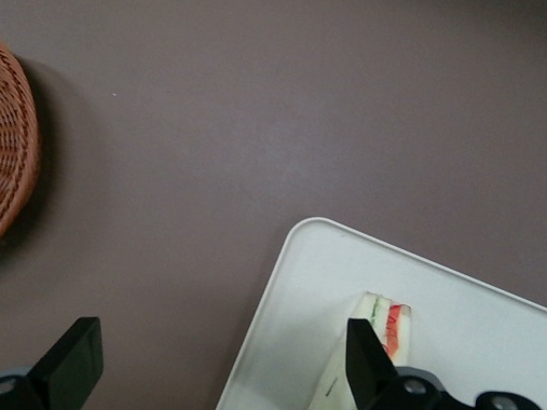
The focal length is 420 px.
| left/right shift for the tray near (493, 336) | right 24.6 centimetres |
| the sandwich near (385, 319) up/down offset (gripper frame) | down 11.4 centimetres |
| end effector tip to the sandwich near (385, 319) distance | 29.0 centimetres |
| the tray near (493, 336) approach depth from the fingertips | 22.8 centimetres |
